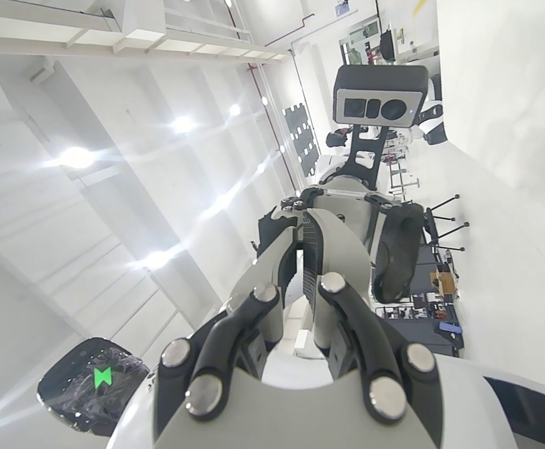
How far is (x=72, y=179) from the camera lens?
10.482 feet

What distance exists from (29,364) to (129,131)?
304.2 centimetres

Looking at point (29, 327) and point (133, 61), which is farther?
point (133, 61)

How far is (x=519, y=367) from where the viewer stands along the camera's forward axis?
5.397 feet

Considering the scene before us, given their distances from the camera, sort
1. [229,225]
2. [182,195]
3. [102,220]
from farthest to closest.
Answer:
[229,225], [182,195], [102,220]

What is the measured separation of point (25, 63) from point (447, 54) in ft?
14.345

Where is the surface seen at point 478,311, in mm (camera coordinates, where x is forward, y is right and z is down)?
(2529, 2402, 1012)

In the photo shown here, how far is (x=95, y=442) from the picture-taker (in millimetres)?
3013

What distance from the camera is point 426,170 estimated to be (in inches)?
160.25

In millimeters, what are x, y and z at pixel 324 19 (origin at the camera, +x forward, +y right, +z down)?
(5662, 1276, -4924)

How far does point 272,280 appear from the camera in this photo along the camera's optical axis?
103 millimetres

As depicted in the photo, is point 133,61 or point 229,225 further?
point 229,225

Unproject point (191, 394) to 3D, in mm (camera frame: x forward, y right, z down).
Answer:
(64, -20, 44)

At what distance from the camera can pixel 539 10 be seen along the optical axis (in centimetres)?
21.4

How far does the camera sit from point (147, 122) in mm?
4186

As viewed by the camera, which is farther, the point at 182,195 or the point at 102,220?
the point at 182,195

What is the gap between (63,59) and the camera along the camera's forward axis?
315.4 centimetres

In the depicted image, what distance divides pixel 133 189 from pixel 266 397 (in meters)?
4.254

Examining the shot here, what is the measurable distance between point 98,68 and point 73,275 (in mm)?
2829

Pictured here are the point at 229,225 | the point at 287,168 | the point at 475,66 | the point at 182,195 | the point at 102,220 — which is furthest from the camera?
the point at 287,168

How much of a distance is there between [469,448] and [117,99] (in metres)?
4.828

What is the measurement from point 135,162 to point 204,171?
1373mm

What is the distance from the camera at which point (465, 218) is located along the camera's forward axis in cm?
257.0
